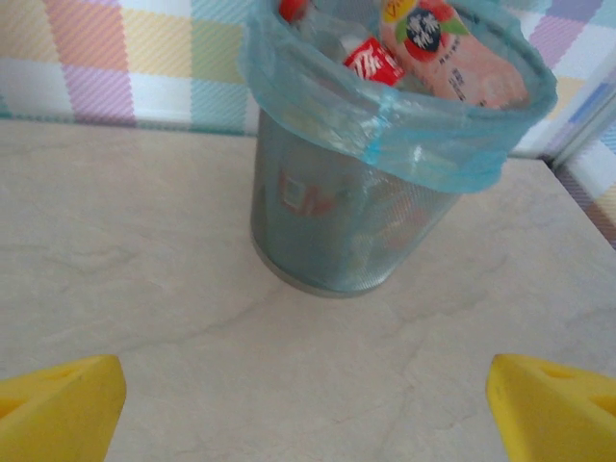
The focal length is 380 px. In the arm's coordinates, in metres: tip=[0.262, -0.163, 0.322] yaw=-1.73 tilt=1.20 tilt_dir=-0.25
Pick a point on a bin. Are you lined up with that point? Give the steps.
Bin: at (338, 221)
Going straight down, the gripper lands: below the image
Error right in the image: about 0.072 m
Error up in the image: about 0.211 m
Image right, in the arm's axes = (cos(yaw), sin(yaw)) = (cos(-1.73), sin(-1.73)) = (-0.159, -0.987)
Image up, in the arm's axes = (-sin(yaw), cos(yaw)) = (0.987, -0.159)
Move = error right * image right + error up * image up = 0.072 * (-0.159, -0.987) + 0.211 * (0.987, -0.159) = (0.197, -0.105) m
New position = tip + move = (0.262, -0.163) + (0.197, -0.105) = (0.459, -0.268) m
Length of the move = sqrt(0.197^2 + (-0.105)^2) = 0.223 m
Lined up (within 0.02 m)? 0.223 >= 0.02, so no
